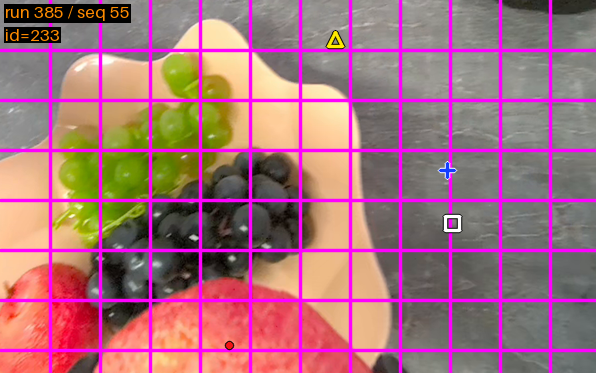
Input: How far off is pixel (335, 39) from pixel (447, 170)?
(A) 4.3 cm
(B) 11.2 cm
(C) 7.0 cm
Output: B
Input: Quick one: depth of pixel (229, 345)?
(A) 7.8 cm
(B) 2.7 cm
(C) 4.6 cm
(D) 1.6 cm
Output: A
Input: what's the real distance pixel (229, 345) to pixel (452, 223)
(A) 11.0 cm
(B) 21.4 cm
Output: B
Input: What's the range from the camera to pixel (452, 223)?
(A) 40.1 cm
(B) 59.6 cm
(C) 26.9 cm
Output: C
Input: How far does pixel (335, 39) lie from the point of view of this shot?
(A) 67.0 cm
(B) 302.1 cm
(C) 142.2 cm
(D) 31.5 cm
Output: D
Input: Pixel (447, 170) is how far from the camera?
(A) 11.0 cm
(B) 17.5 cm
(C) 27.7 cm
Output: C
